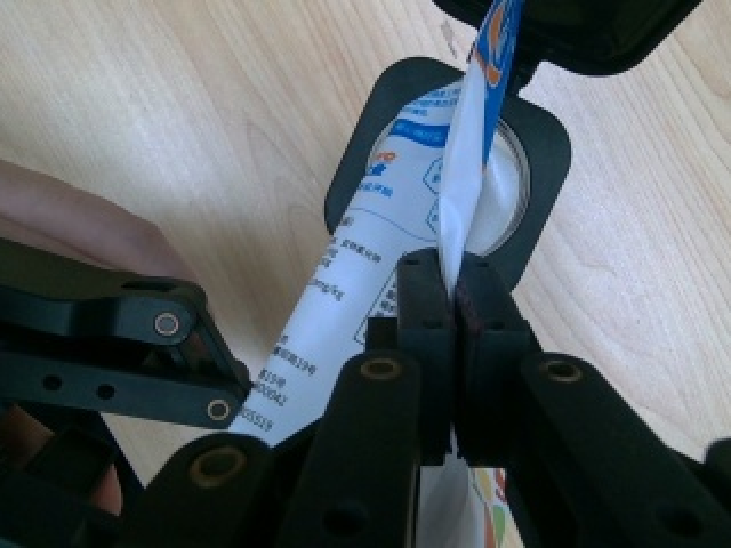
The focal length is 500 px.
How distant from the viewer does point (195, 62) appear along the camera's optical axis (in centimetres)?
25.2

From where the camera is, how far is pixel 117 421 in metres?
0.265

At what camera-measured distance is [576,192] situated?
24.6 cm

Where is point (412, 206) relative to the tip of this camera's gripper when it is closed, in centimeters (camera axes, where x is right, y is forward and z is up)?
(-0.5, 1.4, 2.4)

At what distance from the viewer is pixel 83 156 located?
0.844 feet

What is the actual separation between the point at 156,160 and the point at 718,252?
0.291 metres

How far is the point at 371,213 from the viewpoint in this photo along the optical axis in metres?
0.126

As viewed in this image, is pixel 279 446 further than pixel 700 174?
No

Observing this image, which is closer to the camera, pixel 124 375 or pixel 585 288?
pixel 124 375

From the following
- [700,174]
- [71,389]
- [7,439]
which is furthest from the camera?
[700,174]

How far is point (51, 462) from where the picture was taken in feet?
0.491

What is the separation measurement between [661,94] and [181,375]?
258 millimetres

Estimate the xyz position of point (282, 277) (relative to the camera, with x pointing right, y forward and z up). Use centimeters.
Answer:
(-4.2, 25.5, -0.2)

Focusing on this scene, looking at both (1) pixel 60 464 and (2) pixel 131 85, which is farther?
(2) pixel 131 85

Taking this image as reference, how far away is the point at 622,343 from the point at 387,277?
0.614 ft

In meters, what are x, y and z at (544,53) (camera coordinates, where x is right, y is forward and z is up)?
(0.057, 0.154, 0.071)

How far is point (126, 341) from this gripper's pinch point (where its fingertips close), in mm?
71

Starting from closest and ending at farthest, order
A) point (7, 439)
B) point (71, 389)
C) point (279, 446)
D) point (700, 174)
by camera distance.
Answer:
point (279, 446), point (71, 389), point (7, 439), point (700, 174)

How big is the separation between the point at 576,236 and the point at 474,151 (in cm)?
17.1

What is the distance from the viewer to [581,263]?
0.813 ft

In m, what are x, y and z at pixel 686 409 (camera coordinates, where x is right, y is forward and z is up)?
(0.169, 0.249, -0.072)

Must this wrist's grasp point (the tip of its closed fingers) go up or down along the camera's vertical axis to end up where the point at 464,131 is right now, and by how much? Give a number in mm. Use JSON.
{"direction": "up", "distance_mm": 35}

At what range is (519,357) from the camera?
7.7 cm

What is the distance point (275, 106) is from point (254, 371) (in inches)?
5.29

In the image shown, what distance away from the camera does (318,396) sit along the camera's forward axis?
126 mm

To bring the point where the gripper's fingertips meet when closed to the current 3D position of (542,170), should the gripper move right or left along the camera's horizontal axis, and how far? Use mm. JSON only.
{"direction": "right", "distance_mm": 44}
